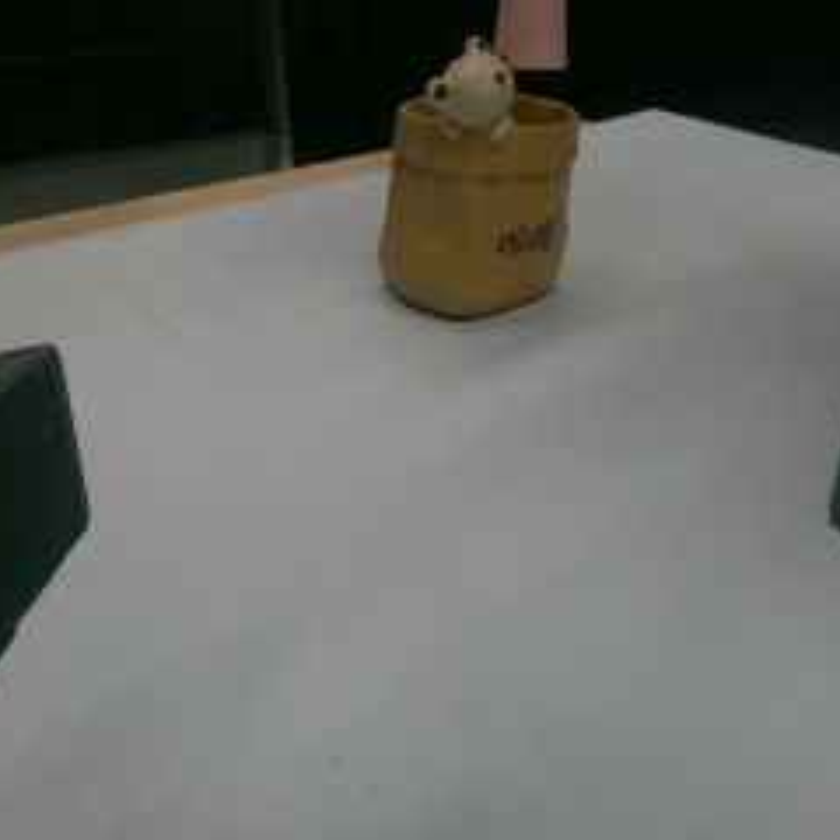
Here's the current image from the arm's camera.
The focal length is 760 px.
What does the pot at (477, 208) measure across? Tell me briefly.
2.9 inches
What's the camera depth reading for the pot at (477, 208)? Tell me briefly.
Looks like 11.9 inches.
